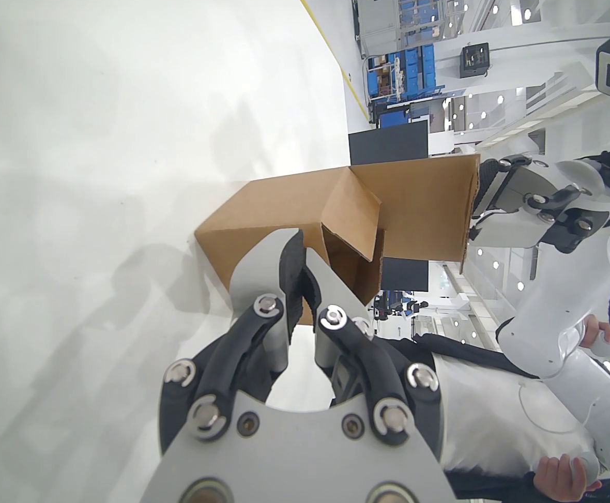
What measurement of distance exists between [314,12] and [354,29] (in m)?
2.660

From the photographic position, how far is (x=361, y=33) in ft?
14.454

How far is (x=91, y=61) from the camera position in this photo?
98mm

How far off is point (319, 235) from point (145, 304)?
0.095 meters

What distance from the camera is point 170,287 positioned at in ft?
0.440

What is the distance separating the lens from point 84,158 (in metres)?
0.097

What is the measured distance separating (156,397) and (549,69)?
26.243 feet

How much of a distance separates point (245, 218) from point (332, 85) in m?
0.427

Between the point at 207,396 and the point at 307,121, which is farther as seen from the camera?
the point at 307,121

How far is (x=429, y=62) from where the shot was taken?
5.160 meters

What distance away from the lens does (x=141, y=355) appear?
11.6cm

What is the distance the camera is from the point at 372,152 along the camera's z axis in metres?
1.053

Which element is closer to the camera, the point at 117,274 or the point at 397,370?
the point at 397,370

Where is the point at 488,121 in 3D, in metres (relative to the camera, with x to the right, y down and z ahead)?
(4.556, -3.236, 5.945)

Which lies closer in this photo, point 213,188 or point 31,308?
point 31,308

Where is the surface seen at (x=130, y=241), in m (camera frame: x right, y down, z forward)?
(-0.084, -0.005, 0.114)

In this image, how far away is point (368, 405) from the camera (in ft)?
0.205

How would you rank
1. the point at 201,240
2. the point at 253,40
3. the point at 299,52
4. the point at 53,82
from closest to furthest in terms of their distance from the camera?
1. the point at 53,82
2. the point at 201,240
3. the point at 253,40
4. the point at 299,52

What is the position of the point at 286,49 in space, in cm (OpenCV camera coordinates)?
(-2.1, -23.5, 27.8)

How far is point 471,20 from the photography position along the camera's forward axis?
16.139ft

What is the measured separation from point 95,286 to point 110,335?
0.90 inches

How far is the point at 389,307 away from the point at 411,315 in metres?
0.872

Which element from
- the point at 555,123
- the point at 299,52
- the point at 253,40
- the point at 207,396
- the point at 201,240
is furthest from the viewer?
the point at 555,123
